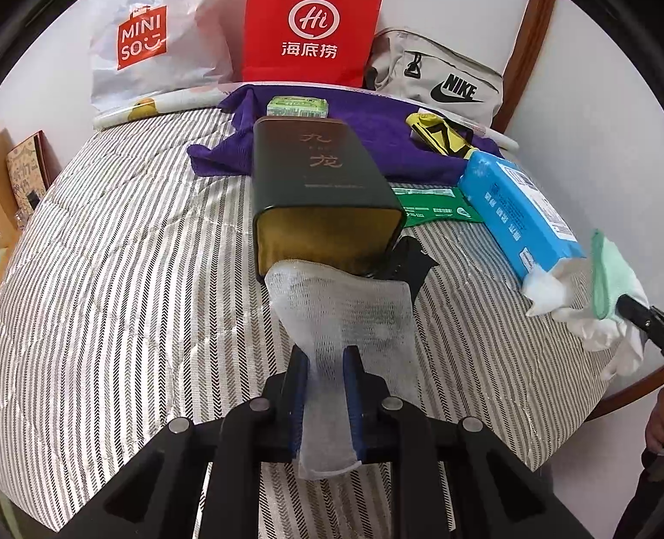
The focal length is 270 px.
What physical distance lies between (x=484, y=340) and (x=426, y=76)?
494 mm

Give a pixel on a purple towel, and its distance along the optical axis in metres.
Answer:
(371, 134), 0.321 metres

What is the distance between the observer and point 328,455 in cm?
10.4

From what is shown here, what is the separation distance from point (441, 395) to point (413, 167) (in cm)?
21.3

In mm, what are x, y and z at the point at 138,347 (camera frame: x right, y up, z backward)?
(-113, -43, -119)

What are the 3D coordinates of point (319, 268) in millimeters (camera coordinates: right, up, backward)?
(-6, 0, -138)

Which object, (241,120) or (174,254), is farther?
(241,120)

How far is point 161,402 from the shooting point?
10.5 cm

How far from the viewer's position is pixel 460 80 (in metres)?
0.40

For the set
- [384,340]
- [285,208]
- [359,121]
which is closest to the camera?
[285,208]

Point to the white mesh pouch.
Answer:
(341, 328)

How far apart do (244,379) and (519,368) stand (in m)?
0.20

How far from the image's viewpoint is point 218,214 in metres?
0.19

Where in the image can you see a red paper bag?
(312,33)

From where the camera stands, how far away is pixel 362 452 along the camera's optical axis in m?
0.06

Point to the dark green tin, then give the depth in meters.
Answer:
[323, 189], 0.126 meters

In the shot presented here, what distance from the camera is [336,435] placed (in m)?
0.11

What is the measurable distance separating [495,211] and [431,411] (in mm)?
210

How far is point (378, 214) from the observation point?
0.431 ft

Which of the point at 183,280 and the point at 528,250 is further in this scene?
the point at 528,250

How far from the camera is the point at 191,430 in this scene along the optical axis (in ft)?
0.20

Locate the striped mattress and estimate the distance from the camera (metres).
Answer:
(125, 289), 0.137 metres
